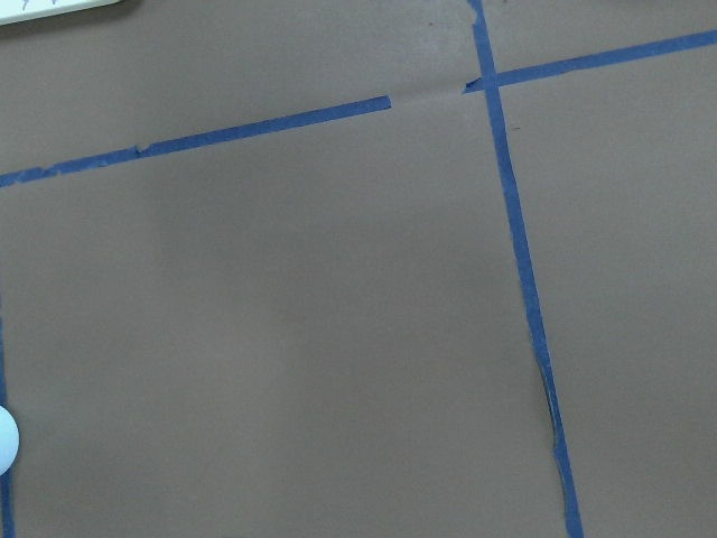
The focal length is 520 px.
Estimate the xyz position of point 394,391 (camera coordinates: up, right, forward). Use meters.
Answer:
(-0.086, 0.024, 0.356)

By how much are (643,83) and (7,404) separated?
1.693ft

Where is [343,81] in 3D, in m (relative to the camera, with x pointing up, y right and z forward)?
(0.137, -0.012, 0.382)

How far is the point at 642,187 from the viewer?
1.149ft

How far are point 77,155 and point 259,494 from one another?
290 millimetres

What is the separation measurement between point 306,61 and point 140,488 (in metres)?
0.334

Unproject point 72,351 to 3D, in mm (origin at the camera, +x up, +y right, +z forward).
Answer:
(-63, -215, 386)

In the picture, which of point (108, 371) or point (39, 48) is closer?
point (108, 371)

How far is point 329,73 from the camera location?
1.261 feet

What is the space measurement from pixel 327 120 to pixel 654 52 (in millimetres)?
233

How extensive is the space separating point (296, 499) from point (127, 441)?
130 millimetres

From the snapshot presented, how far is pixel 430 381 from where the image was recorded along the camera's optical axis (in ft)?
1.163

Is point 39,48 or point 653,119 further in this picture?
point 39,48

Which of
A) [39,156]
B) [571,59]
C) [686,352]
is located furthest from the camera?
[39,156]

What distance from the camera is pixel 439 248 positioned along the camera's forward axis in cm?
36.2

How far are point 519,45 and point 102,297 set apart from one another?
0.356 m

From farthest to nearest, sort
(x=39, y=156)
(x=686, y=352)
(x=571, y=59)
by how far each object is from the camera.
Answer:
1. (x=39, y=156)
2. (x=571, y=59)
3. (x=686, y=352)

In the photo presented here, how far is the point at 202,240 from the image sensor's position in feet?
1.256

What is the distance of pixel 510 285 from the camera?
0.354 metres

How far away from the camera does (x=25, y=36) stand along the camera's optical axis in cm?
41.8

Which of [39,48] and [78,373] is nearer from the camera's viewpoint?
[78,373]

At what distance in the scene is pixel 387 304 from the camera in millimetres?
363

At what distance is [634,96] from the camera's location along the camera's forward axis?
357mm
